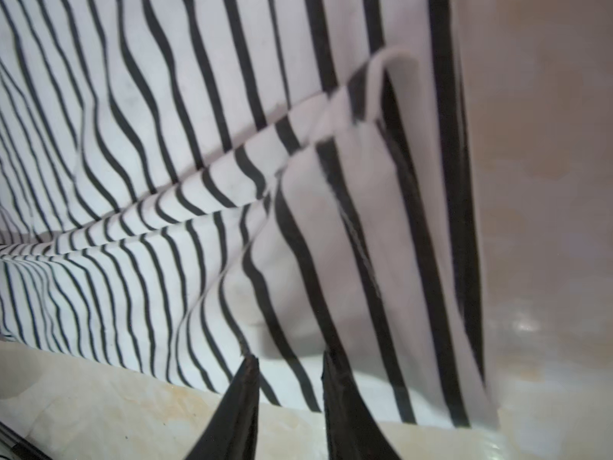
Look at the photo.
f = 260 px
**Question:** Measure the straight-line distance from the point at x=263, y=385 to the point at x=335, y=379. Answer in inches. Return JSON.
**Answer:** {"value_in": 2.6}

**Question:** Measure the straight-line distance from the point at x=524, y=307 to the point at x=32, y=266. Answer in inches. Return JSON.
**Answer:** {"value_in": 12.4}

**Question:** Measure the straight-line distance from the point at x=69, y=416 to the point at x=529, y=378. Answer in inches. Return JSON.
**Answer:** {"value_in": 16.0}

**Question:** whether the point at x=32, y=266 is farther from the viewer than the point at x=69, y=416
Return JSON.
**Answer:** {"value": false}

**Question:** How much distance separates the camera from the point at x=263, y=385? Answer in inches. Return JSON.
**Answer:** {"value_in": 5.2}

